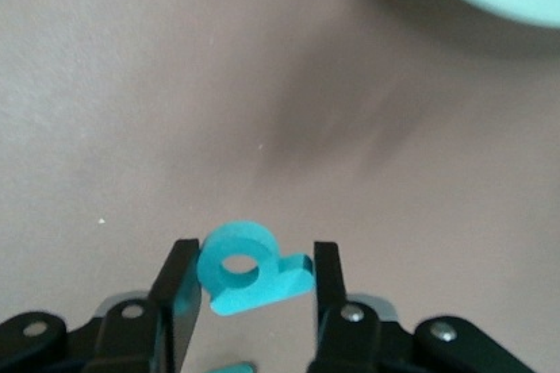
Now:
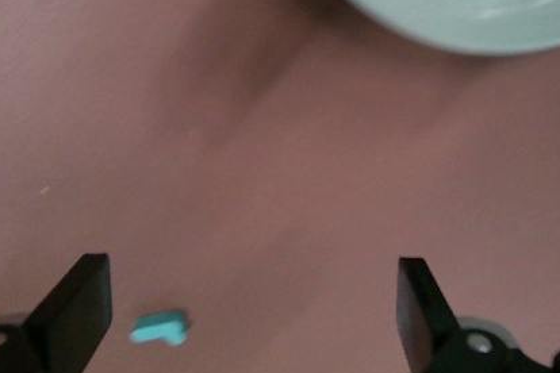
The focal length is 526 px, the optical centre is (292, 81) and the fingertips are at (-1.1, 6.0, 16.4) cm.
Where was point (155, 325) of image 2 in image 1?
out of view
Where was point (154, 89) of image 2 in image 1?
[219, 99]
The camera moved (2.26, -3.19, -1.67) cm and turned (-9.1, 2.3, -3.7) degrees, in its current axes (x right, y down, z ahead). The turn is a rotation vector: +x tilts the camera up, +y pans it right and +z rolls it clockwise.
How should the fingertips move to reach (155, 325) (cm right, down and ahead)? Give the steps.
Same point in image 1: out of view, so can't triangulate
Depth by eye ≈ 26.7 cm
Right of the camera = (x - centre x) * depth / focal length = (155 - 292) * 26.7 / 526 = -7.0 cm
Down from the camera = (y - centre y) * depth / focal length = (325 - 81) * 26.7 / 526 = 12.4 cm
Offset = (right, down, depth) - fingertips = (-7.0, 12.4, 26.7) - (-1.1, 6.0, 16.4) = (-5.9, 6.4, 10.3) cm
Would closing now pinch that exact spot? no
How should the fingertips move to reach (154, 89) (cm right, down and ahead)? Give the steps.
Same point in image 1: (219, 99)
Lens distortion: small
With the camera's turn undone = (219, 99) rotated by (9.1, -2.3, 3.7) degrees = (198, 9)
Shift in y = 9 - 89 = -80 px
Pixels from centre = 9 - 81 = -72 px
Depth = (focal length * move down - pixels from centre * move ahead) / shift = (526 * (-3.19) - (-72) * (-1.67)) / (-80) = (-1677.94 - 120.24) / (-80) = -1798.18 / (-80) = 22.5 cm
Right of the camera = (x - centre x) * depth / focal length = (154 - 292) * 22.5 / 526 = -5.9 cm
Down from the camera = (y - centre y) * depth / focal length = (89 - 81) * 22.5 / 526 = 0.3 cm
Offset = (right, down, depth) - fingertips = (-5.9, 0.3, 22.5) - (-1.1, 6.0, 16.4) = (-4.8, -5.7, 6.1) cm
Would closing now pinch that exact spot? no
